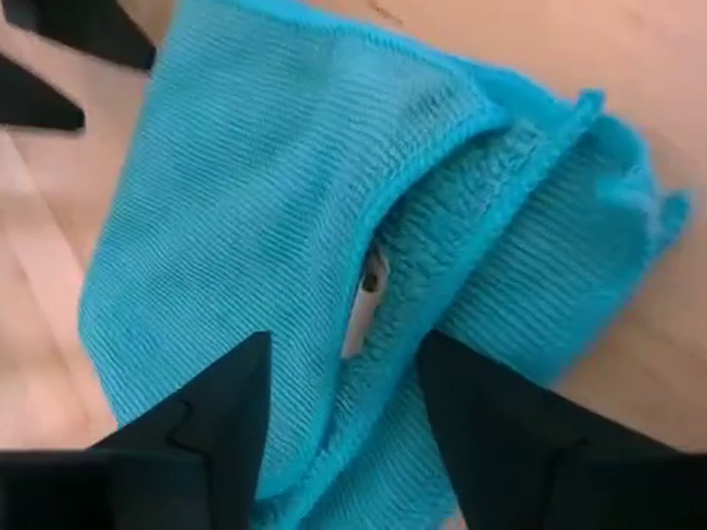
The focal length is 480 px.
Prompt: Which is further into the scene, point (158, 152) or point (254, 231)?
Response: Point (158, 152).

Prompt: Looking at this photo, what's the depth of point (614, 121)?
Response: 9.7 centimeters.

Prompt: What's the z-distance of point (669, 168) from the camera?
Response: 9.6 centimeters.

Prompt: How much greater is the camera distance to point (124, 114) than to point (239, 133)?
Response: 5.4 centimeters.

